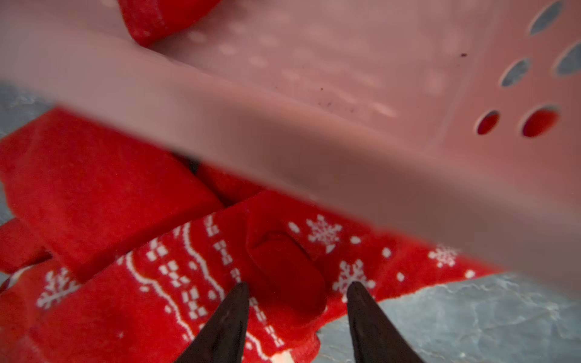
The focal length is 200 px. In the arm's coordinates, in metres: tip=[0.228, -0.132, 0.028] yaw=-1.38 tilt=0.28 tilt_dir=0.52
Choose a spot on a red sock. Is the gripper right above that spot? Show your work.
Red sock: pixel (282, 273)
Spot straight below the gripper: (293, 294)
Gap right in the picture ≈ -0.003 m
Gap up in the picture ≈ 0.014 m
Picture right, in the arm's axes = (cos(yaw), sin(yaw)) = (cos(-1.38), sin(-1.38)) = (0.190, -0.982)
Picture up, in the arm's axes = (-sin(yaw), cos(yaw)) = (0.982, 0.190)
Move = gap right · picture right + gap up · picture up = -0.003 · (0.190, -0.982) + 0.014 · (0.982, 0.190) = (0.013, 0.006) m
Target = tip + move = (0.228, -0.132) + (0.013, 0.006) = (0.241, -0.126) m
Length of the move = √(0.013² + 0.006²) = 0.014 m
Lined up (within 0.02 m)? 0.014 < 0.02, so yes
